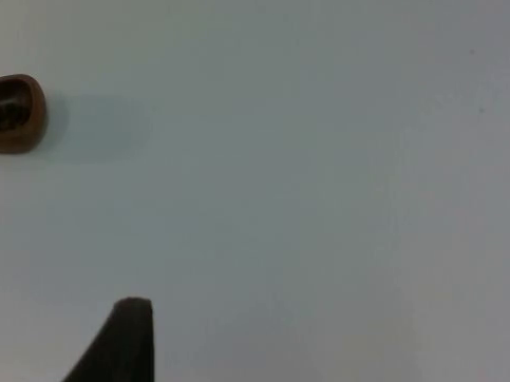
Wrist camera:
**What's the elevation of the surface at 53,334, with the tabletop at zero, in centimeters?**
0.0 cm

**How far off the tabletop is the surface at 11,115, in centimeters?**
2.0 cm

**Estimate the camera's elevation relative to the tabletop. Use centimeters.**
38.2 cm

